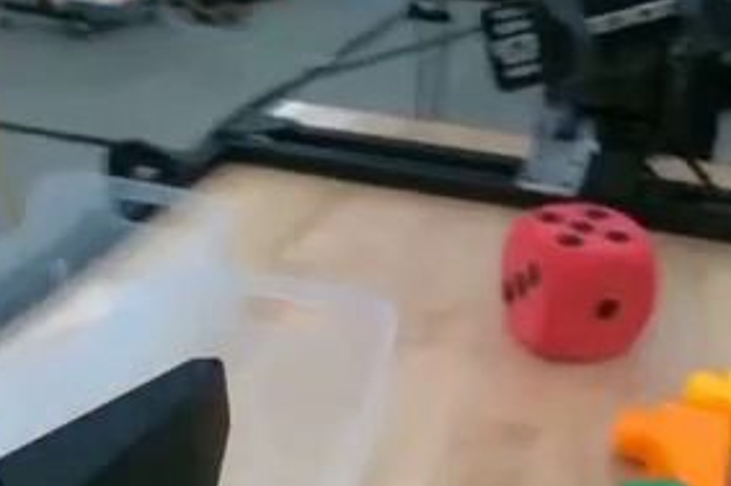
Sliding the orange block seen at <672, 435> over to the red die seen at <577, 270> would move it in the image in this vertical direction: up.
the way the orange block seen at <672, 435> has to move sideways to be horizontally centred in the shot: left.
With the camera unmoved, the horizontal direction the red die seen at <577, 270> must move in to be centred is left.
